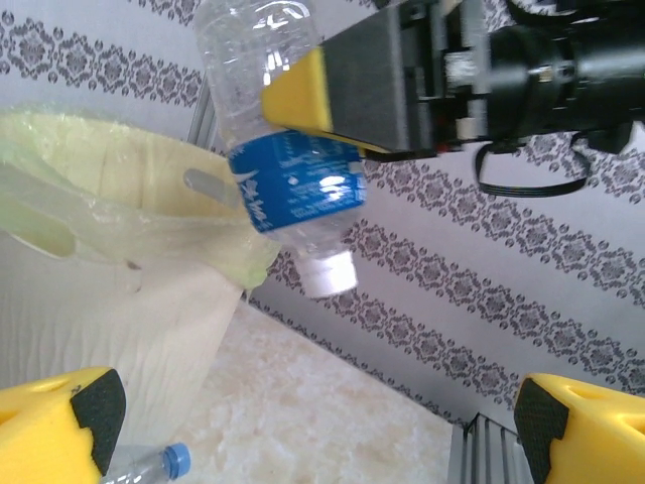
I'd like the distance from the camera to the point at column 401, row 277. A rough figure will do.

about 73cm

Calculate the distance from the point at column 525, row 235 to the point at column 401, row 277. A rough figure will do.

about 22cm

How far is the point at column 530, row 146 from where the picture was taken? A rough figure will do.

about 61cm

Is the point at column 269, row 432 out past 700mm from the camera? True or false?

false

